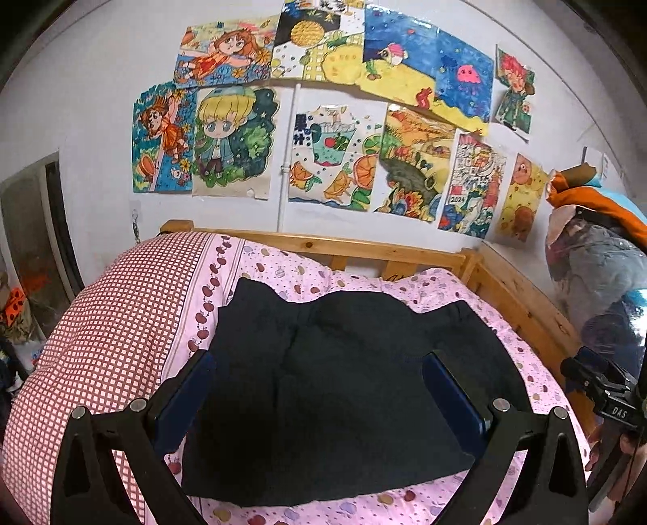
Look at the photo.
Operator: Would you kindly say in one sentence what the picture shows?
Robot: The picture shows a dark garment laid flat on a patterned bed, with gripper jaws on both sides and colourful artwork on the wall behind.
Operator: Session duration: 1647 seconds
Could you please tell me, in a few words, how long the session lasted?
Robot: 1647 seconds
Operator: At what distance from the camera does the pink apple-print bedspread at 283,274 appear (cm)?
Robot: Estimated at 51.8 cm.
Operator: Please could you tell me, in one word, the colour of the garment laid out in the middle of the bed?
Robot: Black
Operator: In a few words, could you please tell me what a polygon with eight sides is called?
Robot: An octagon
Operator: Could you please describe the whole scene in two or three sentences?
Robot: A black garment is spread out on a bed with pink patterned and red-checked bedding and a wooden frame. Colourful pictures are stuck to the white wall behind it, and a pile of bagged items sits on the right. Dark gripper jaws reach in from the lower left and lower right.
